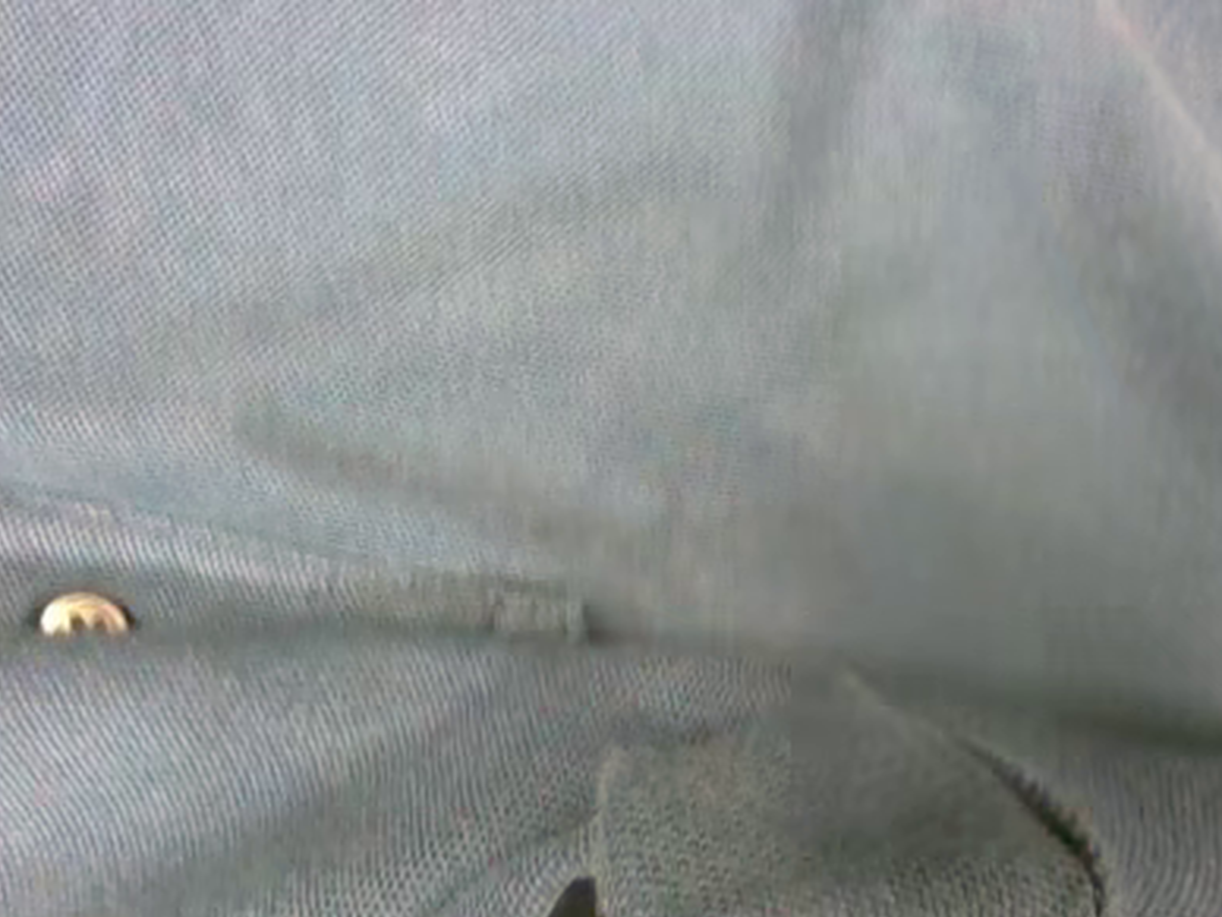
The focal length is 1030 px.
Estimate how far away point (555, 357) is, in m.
0.152
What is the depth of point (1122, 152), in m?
0.160
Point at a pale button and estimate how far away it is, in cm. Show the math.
Location: (83, 616)
Edges: (36, 616), (133, 616)
Span in pixels = 133 - 36 = 97 px
Real span ≈ 1.3 cm
Depth = focal length * real span / span in pixels = 1030 * 1.3 / 97 = 13.8 cm
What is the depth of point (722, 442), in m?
0.156
